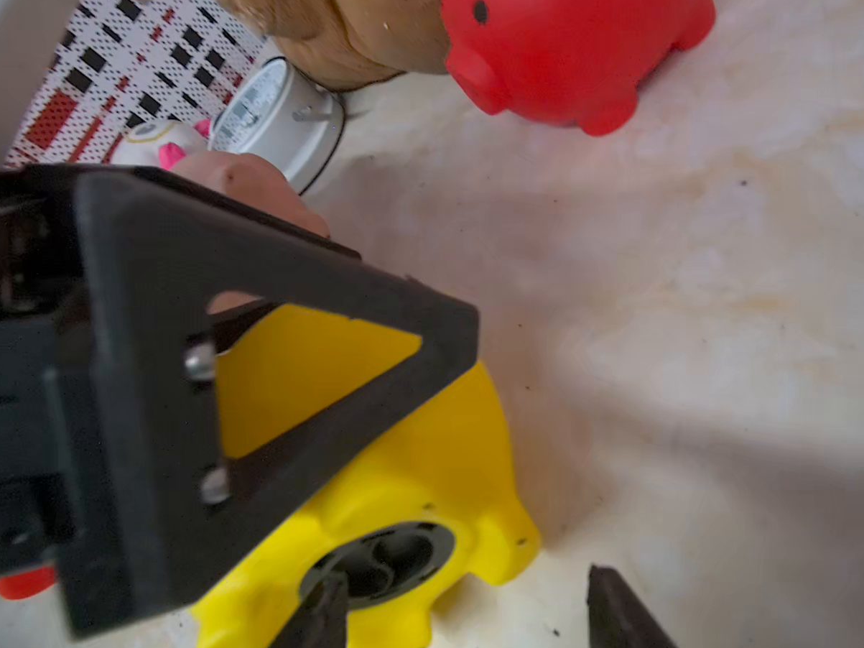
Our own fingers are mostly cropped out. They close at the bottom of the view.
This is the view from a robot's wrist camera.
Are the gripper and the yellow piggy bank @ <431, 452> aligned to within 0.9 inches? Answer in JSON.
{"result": true}
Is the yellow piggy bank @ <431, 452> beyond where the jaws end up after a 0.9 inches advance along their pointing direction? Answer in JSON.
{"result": true}
